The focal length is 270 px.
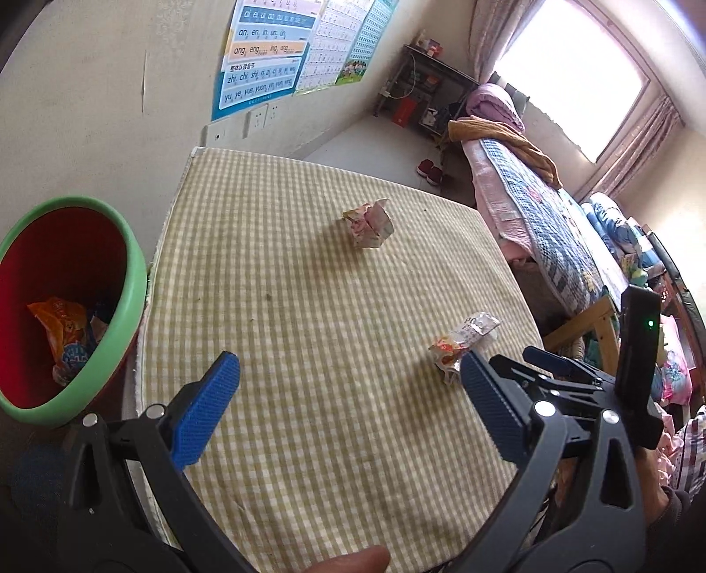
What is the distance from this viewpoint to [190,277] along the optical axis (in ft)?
0.738

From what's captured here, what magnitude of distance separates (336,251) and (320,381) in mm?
152

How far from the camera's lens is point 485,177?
0.838 m

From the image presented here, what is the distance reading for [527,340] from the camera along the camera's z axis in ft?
1.141

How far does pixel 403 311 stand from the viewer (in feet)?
0.972

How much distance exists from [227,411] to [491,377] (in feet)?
0.601

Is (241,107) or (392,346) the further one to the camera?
(241,107)

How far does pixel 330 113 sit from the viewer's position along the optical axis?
1.231m

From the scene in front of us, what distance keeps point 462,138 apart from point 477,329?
138.2 centimetres

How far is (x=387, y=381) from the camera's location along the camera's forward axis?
24.0 cm

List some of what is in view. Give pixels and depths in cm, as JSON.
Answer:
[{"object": "carton", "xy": [369, 223], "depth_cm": 31.0}]

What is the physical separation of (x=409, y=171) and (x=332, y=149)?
1.660 feet

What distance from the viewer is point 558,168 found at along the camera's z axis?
6.834 ft

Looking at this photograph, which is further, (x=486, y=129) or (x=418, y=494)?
(x=486, y=129)

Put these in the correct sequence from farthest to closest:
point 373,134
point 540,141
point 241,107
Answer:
point 540,141 → point 373,134 → point 241,107

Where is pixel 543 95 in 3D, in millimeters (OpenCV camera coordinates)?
(1855, -1748, 1669)

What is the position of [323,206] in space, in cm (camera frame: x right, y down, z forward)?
(-3.7, -9.2, 35.1)

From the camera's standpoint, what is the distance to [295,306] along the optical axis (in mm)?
252
